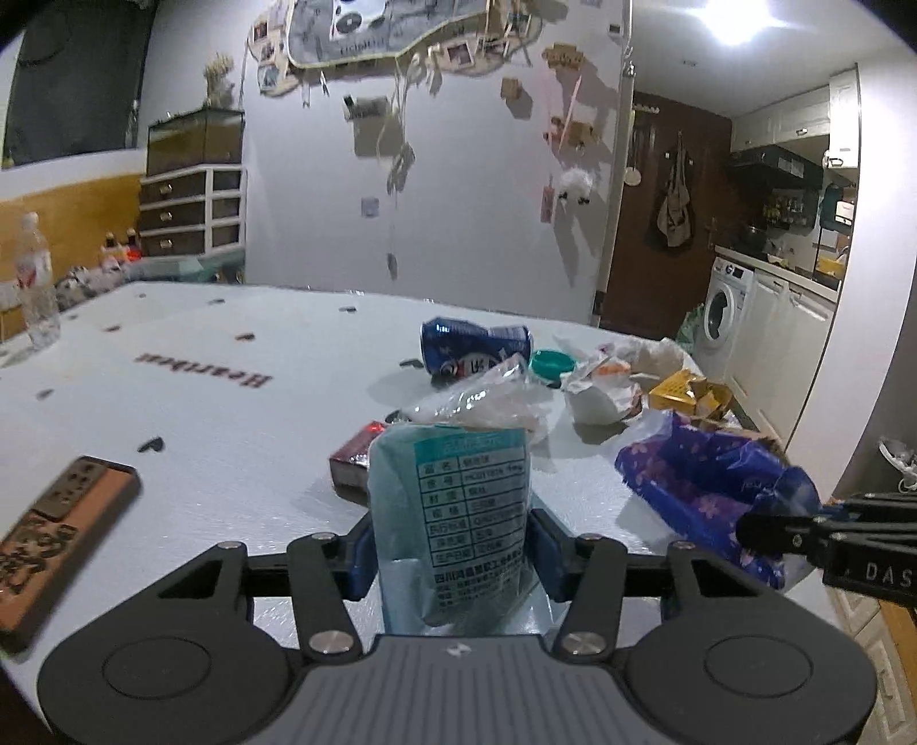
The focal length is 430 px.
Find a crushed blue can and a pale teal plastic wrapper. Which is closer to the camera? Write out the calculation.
Crushed blue can: pixel (457, 348), depth ≈ 39.8 cm
Pale teal plastic wrapper: pixel (450, 500), depth ≈ 11.8 cm
Compare the depths: 11.8 < 39.8
Closer: pale teal plastic wrapper
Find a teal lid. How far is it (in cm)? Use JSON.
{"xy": [545, 365], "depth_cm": 45.2}
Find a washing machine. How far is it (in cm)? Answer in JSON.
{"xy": [731, 290], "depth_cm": 219.3}
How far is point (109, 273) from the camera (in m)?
0.941
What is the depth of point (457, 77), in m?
0.883
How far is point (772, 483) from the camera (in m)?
0.169
